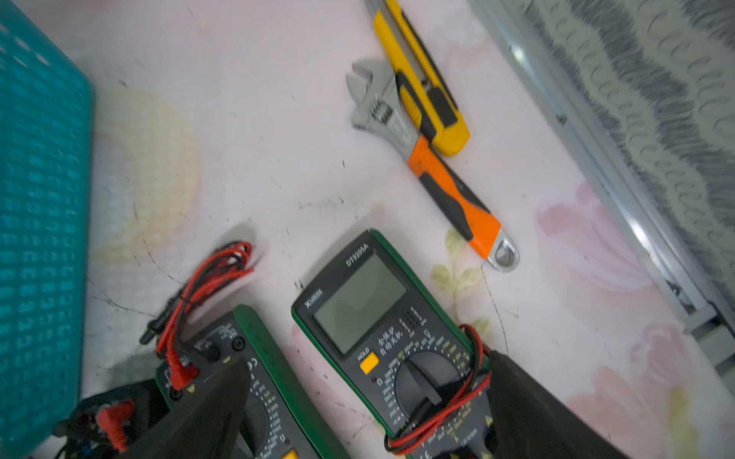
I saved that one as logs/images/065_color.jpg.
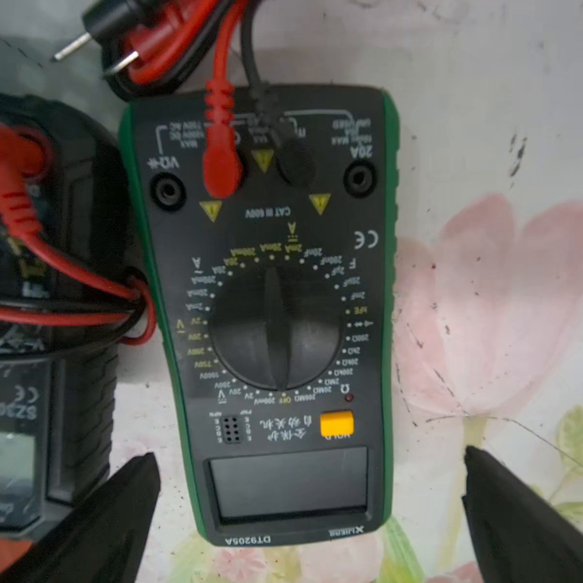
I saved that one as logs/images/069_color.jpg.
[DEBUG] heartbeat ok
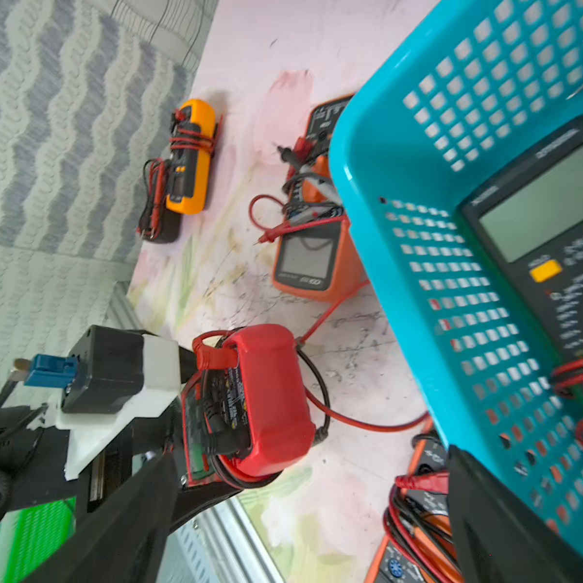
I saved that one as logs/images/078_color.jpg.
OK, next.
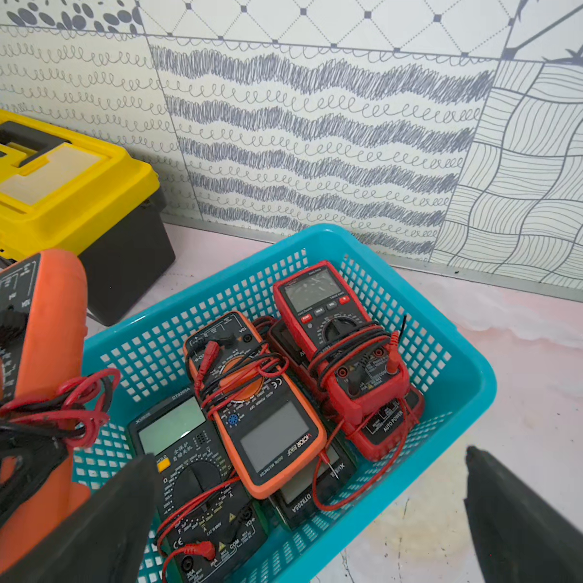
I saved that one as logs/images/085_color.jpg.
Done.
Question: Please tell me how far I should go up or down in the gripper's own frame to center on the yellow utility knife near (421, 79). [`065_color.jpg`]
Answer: 3.7 in up

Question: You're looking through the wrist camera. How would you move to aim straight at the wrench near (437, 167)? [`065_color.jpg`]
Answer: 2.2 in right, then 1.4 in up

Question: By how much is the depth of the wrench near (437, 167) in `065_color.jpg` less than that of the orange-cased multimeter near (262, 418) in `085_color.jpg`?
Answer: 4.0 in

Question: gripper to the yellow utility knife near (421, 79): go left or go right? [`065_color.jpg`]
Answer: right

